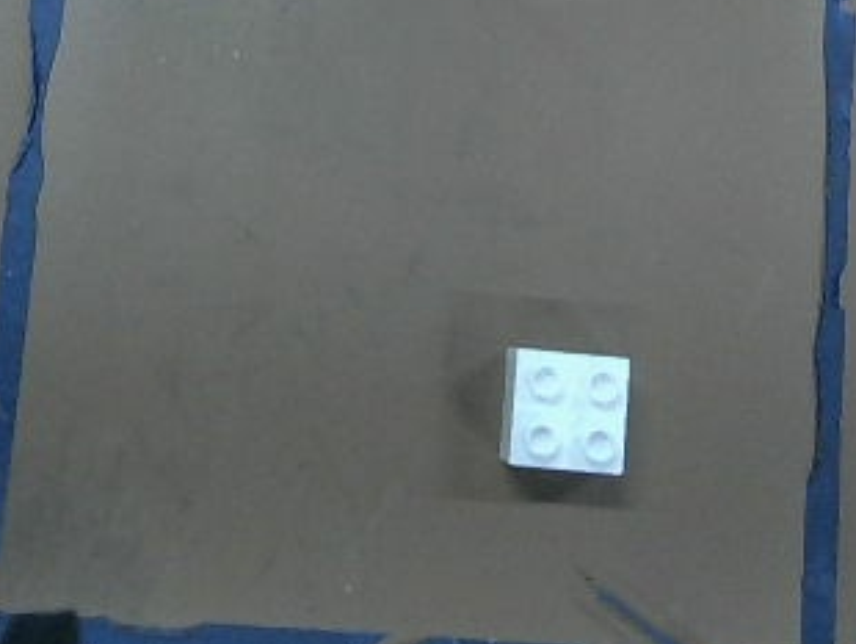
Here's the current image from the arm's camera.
Measure the width of the block from the image. A rough figure will do.
Answer: approximately 3 cm
